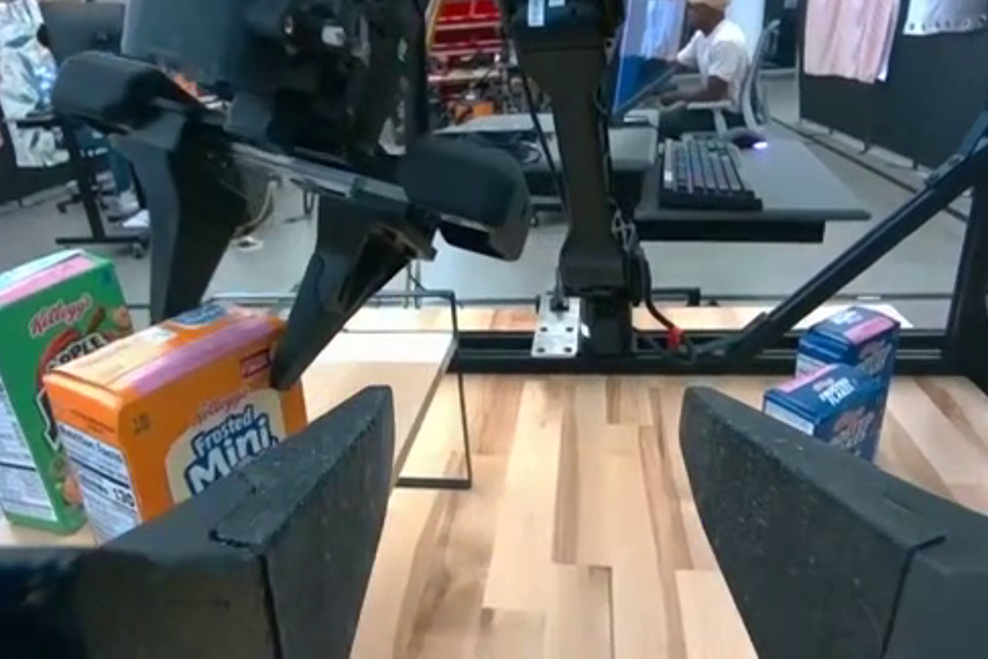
I need to move sideways to line up with the green cereal box located at (11, 326), and the move is 21.9 centimeters left.
The approach depth from the fingertips to the blue box located at (824, 403) is about 28.0 centimeters.
The forward offset of the orange box located at (169, 405) from the gripper's fingertips along the approach axis is 9.8 centimeters.
To reach the blue box located at (824, 403), the hand has to go right.
The left/right gap between the gripper fingers and the orange box located at (169, 405) measures 11.5 centimeters left.
